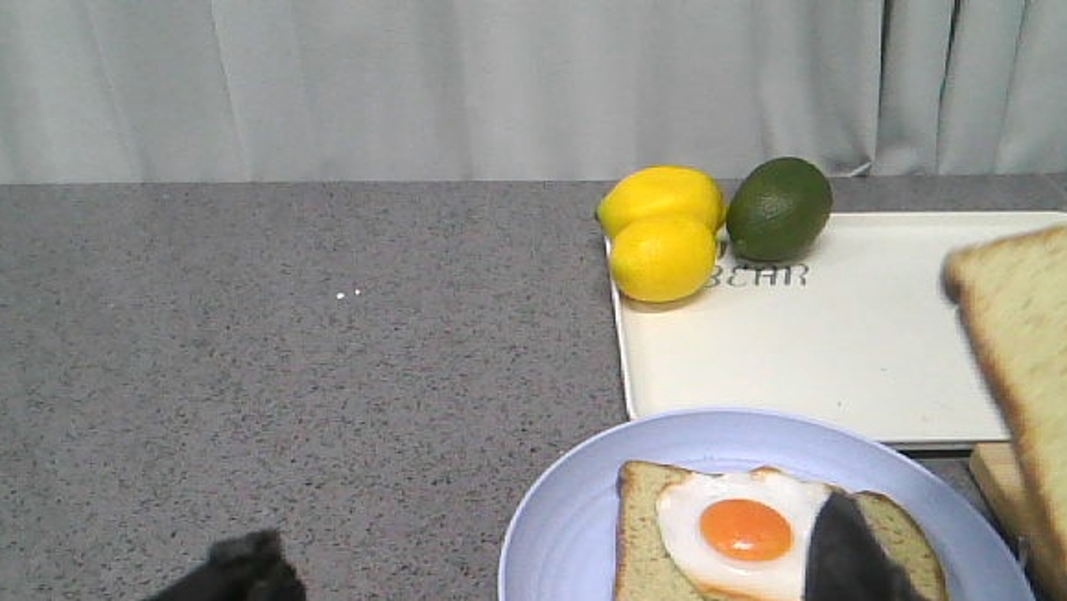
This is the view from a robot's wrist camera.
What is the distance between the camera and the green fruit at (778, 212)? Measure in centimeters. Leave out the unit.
61.4
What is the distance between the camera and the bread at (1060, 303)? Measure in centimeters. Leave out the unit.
29.1
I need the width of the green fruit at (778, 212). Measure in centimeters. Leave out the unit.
6.9
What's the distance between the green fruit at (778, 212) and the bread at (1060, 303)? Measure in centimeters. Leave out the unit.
33.7
